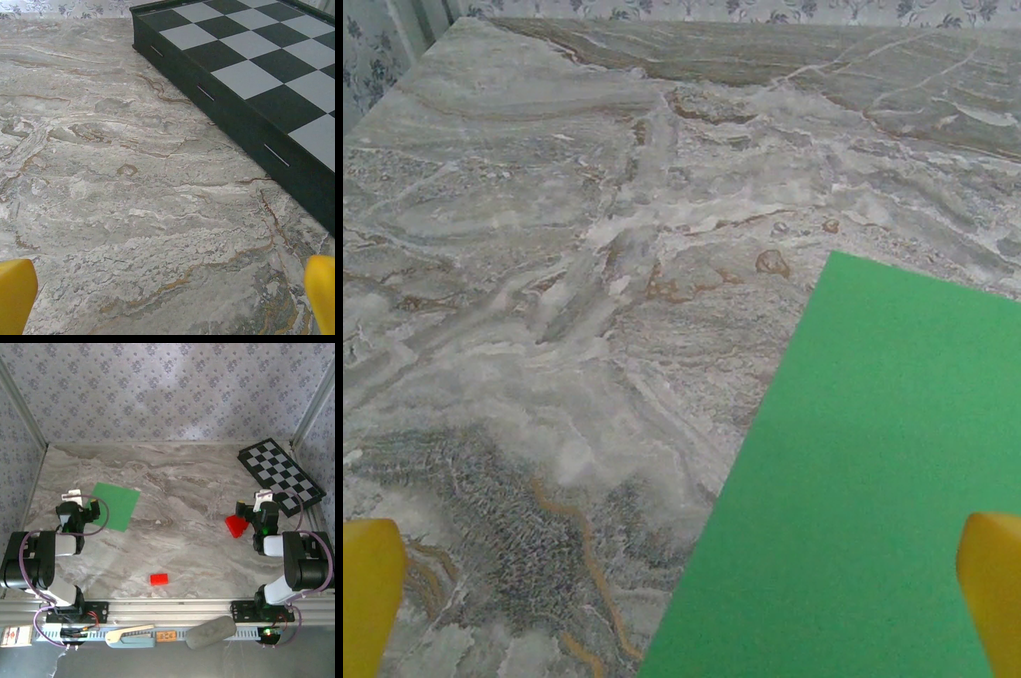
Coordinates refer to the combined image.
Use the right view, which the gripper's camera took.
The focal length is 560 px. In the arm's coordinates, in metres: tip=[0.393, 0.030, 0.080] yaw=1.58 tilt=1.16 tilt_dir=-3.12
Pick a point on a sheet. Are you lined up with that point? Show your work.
Sheet: at (916, 480)
Spot straight below the gripper: (685, 637)
Error right in the picture ≈ 0.068 m
Error up in the picture ≈ 0.040 m
Picture right, in the arm's axes = (cos(yaw), sin(yaw)) = (cos(1.58), sin(1.58)) = (-0.009, 1.000)
Picture up, in the arm's axes = (-sin(yaw), cos(yaw)) = (-1.000, -0.009)
Move = error right × picture right + error up × picture up = 0.068 × (-0.009, 1.000) + 0.040 × (-1.000, -0.009) = (-0.041, 0.068) m
Goal = tip + move = (0.393, 0.030) + (-0.041, 0.068) = (0.352, 0.098) m
Length of the move = √((-0.041)² + 0.068²) = 0.079 m
Lined up (within 0.02 m)? 0.079 ≥ 0.02, so no
